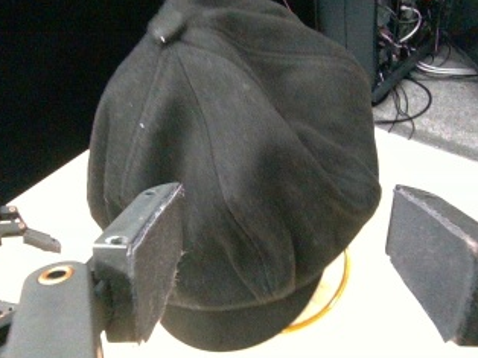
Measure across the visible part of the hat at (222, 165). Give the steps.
True size ~ 16.3 cm
Endpoints: (109, 82), (340, 251)
Apparent size = sqrt((340 - 109)**2 + (251 - 82)**2) = 286 px
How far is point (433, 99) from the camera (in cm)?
141.3
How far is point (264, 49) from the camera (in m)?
0.197
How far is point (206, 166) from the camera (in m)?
0.166
